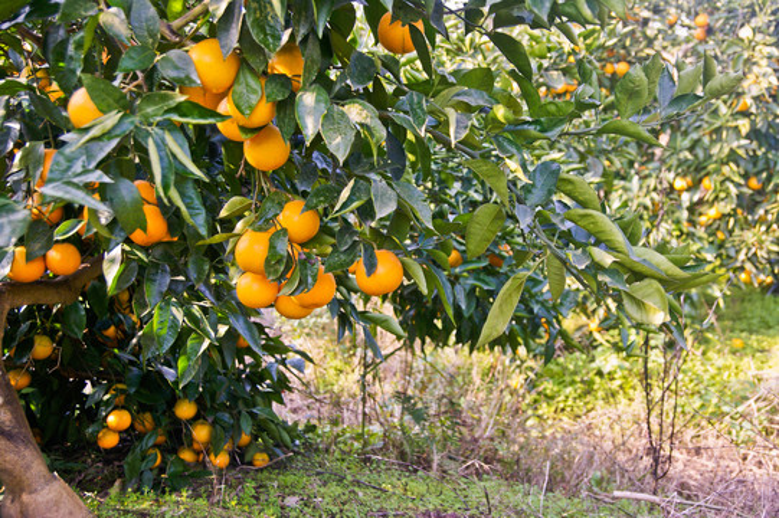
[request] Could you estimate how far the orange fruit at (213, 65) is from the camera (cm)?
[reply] It's 119 cm away.
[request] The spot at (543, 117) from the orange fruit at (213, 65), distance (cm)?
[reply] 54 cm
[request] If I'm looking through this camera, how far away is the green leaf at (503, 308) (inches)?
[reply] 52 in, roughly.
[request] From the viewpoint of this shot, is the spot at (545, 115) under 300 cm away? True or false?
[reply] true
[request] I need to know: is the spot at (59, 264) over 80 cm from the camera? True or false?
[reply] true
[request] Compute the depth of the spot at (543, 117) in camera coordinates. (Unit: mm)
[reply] Maybe 1460 mm.
